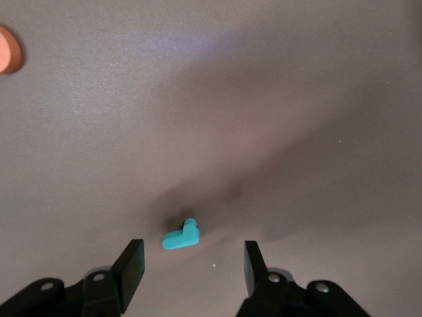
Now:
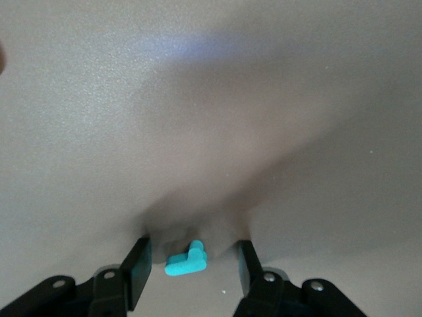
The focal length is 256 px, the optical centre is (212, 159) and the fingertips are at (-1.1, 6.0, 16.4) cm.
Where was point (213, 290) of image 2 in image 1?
[205, 264]
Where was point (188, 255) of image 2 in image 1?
[183, 231]
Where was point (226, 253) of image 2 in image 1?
[217, 230]
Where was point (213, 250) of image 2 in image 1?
[205, 227]
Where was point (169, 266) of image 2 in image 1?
[165, 241]
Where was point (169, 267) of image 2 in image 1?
[165, 242]
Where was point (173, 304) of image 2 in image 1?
[168, 276]
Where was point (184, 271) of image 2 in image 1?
[179, 245]
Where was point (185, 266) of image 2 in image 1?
[180, 241]
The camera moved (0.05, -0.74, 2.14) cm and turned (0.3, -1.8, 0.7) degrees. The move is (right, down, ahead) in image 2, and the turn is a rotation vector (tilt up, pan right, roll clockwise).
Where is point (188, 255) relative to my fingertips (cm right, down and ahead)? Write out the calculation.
Match in image 1: (183, 231)
Lens distortion: small, but the point shifts too little to triangulate reliably
Depth by eye ≈ 14.5 cm
Right of the camera = (x - centre x) * depth / focal length = (188 - 212) * 14.5 / 256 = -1.4 cm
Down from the camera = (y - centre y) * depth / focal length = (255 - 159) * 14.5 / 256 = 5.4 cm
Offset = (right, down, depth) - fingertips = (-1.4, 5.4, 14.5) - (-1.1, 6.0, 16.4) = (-0.3, -0.6, -1.9) cm
Between the fingers? yes
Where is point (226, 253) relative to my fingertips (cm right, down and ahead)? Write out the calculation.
Match in image 1: (217, 230)
Lens distortion: small
With the camera's turn undone = (217, 230) rotated by (-0.3, 1.8, -0.7) degrees = (226, 231)
Parallax in y = 231 - 253 = -22 px
Pixels from centre = 231 - 159 = 72 px
Depth = (focal length * move down - pixels from centre * move ahead) / parallax = (256 * (-0.74) - 72 * 2.14) / (-22) = (-189.44 - 154.08) / (-22) = -343.52 / (-22) = 15.6 cm
Right of the camera = (x - centre x) * depth / focal length = (226 - 212) * 15.6 / 256 = 0.9 cm
Down from the camera = (y - centre y) * depth / focal length = (253 - 159) * 15.6 / 256 = 5.7 cm
Offset = (right, down, depth) - fingertips = (0.9, 5.7, 15.6) - (-1.1, 6.0, 16.4) = (2.0, -0.3, -0.8) cm
Between the fingers? yes
